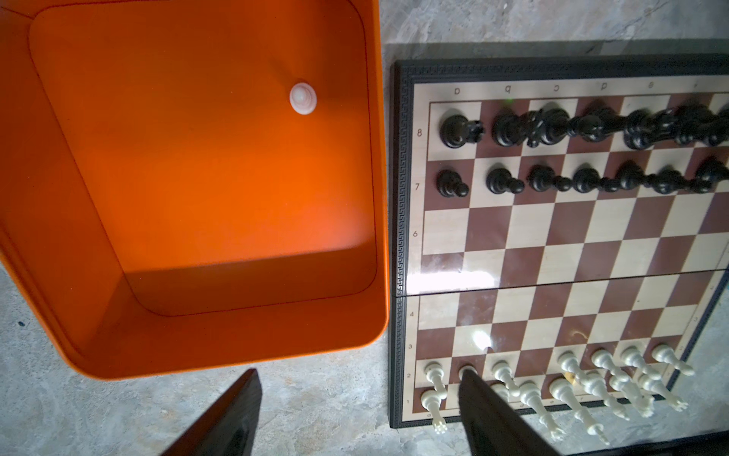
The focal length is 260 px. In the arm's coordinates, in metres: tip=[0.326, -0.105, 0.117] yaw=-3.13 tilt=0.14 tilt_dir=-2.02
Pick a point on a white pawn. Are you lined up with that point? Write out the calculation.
White pawn: pixel (659, 353)
Where the gripper would land: (347, 256)
Error right in the picture: about 0.281 m
Error up in the picture: about -0.094 m
Picture right, in the arm's axes = (cos(yaw), sin(yaw)) = (cos(-3.13), sin(-3.13)) = (-1.000, -0.012)
Picture up, in the arm's axes = (-sin(yaw), cos(yaw)) = (0.012, -1.000)
Move = error right * picture right + error up * picture up = 0.281 * (-1.000, -0.012) + (-0.094) * (0.012, -1.000) = (-0.282, 0.091) m
New position = tip + move = (0.326, -0.105) + (-0.282, 0.091) = (0.044, -0.014) m
Distance to move = sqrt((-0.282)^2 + 0.091^2) = 0.296 m
Lined up (within 0.02 m)? 0.296 >= 0.02, so no
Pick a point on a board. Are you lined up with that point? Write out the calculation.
Board: pixel (530, 276)
Where the gripper would land: (347, 256)
Error right in the picture: about 0.141 m
Error up in the picture: about -0.016 m
Picture right, in the arm's axes = (cos(yaw), sin(yaw)) = (cos(-3.13), sin(-3.13)) = (-1.000, -0.012)
Picture up, in the arm's axes = (-sin(yaw), cos(yaw)) = (0.012, -1.000)
Move = error right * picture right + error up * picture up = 0.141 * (-1.000, -0.012) + (-0.016) * (0.012, -1.000) = (-0.141, 0.014) m
New position = tip + move = (0.326, -0.105) + (-0.141, 0.014) = (0.185, -0.091) m
Distance to move = sqrt((-0.141)^2 + 0.014^2) = 0.142 m
Lined up (within 0.02 m)? 0.142 >= 0.02, so no
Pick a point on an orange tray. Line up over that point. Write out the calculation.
Orange tray: pixel (193, 208)
Where the gripper would land: (347, 256)
Error right in the picture: about -0.103 m
Error up in the picture: about 0.037 m
Picture right, in the arm's axes = (cos(yaw), sin(yaw)) = (cos(-3.13), sin(-3.13)) = (-1.000, -0.012)
Picture up, in the arm's axes = (-sin(yaw), cos(yaw)) = (0.012, -1.000)
Move = error right * picture right + error up * picture up = -0.103 * (-1.000, -0.012) + 0.037 * (0.012, -1.000) = (0.103, -0.036) m
New position = tip + move = (0.326, -0.105) + (0.103, -0.036) = (0.429, -0.141) m
Distance to move = sqrt(0.103^2 + (-0.036)^2) = 0.109 m
Lined up already (within 0.02 m)? 0.109 >= 0.02, so no
